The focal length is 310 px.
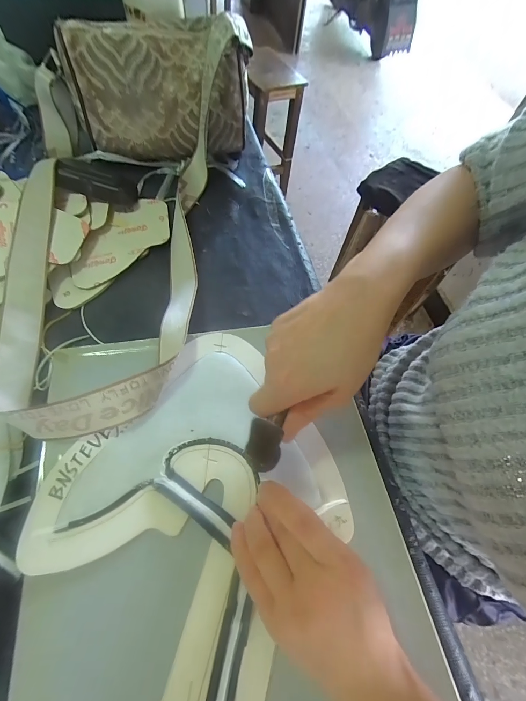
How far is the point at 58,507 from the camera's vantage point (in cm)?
23.0

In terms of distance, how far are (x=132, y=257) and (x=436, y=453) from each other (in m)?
0.40

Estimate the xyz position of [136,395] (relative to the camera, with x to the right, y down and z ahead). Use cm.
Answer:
(-11.0, 4.0, 26.0)

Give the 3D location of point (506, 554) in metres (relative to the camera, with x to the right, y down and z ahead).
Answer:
(0.134, 0.114, 0.169)

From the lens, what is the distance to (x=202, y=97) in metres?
0.43

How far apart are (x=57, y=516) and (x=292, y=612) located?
0.19m

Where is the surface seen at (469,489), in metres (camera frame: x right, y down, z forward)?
(0.128, 0.087, 0.191)

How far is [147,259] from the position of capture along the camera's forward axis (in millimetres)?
404

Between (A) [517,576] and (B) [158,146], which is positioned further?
(B) [158,146]

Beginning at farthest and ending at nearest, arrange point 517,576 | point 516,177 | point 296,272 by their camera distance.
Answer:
point 296,272 → point 516,177 → point 517,576

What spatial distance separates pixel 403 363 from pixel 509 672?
0.97 meters

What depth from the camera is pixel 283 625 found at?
171 millimetres

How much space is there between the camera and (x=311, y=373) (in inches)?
7.95

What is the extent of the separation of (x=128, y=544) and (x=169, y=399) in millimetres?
120

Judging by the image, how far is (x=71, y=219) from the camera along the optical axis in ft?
1.27

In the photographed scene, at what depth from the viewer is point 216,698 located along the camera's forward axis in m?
0.18

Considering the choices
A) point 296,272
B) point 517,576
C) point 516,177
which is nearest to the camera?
point 517,576

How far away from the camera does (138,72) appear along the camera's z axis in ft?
1.33

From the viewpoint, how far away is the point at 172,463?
25.4cm

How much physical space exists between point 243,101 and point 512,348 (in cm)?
48.2

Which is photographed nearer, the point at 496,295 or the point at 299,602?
the point at 299,602

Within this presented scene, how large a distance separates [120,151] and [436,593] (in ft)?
2.03

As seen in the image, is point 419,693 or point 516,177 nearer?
point 419,693
